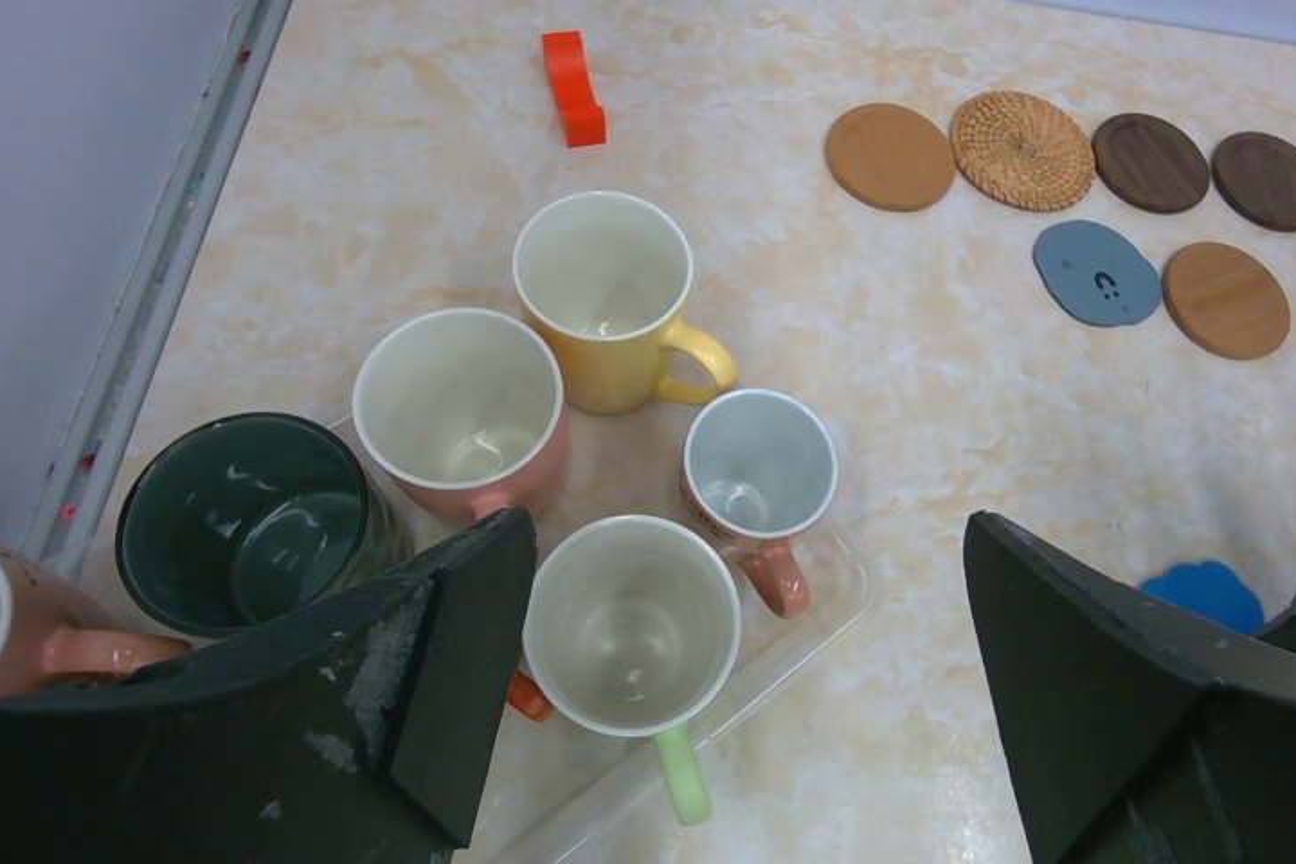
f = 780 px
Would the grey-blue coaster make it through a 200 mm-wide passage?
yes
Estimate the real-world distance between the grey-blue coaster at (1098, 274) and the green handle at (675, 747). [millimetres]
415 mm
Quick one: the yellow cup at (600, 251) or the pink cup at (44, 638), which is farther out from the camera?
the yellow cup
